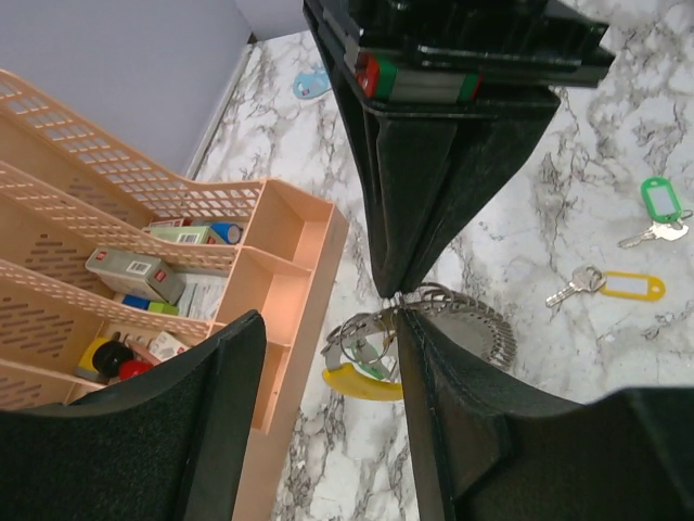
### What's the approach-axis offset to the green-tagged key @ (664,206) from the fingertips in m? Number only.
0.192

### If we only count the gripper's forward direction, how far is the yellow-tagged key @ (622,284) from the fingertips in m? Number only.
0.133

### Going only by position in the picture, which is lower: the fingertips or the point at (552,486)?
the point at (552,486)

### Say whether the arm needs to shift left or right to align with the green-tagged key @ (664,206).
right

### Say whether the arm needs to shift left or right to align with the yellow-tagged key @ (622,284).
right

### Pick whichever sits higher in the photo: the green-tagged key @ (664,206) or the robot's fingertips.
the green-tagged key @ (664,206)

